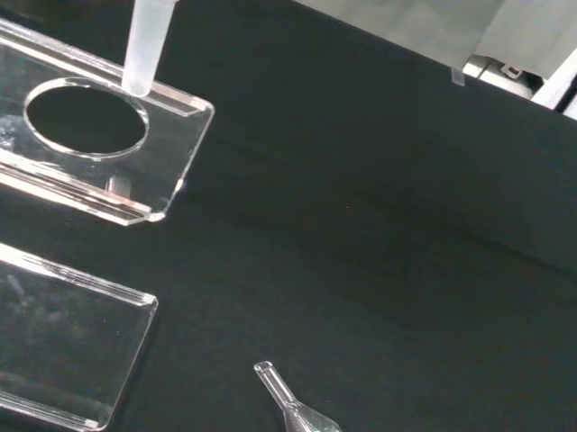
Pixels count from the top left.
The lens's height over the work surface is 34.0 centimeters.
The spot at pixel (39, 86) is 18.5 centimeters above the work surface.
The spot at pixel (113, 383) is 0.0 centimeters above the work surface.
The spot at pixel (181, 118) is 18.6 centimeters above the work surface.
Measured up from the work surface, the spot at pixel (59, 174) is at 18.5 centimeters.
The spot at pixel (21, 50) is 18.6 centimeters above the work surface.
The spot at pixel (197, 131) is 18.6 centimeters above the work surface.
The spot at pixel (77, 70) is 18.5 centimeters above the work surface.
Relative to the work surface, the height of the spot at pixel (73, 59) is 18.5 centimeters.
